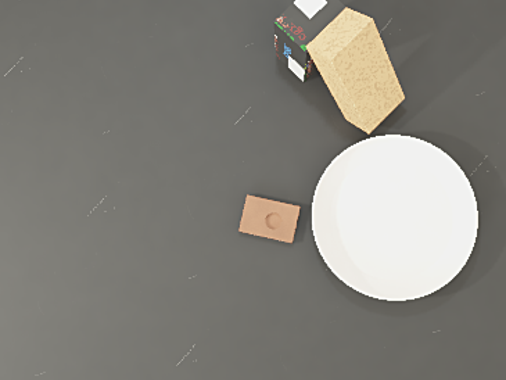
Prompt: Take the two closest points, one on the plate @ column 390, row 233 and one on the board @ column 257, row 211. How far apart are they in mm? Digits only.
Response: 19

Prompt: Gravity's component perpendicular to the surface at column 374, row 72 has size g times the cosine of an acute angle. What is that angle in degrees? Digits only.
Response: 54

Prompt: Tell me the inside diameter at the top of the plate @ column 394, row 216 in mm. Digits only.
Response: 181

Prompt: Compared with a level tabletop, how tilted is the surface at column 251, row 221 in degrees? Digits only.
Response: 0

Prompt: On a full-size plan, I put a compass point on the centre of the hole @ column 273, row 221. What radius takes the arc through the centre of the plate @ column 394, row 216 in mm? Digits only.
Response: 136

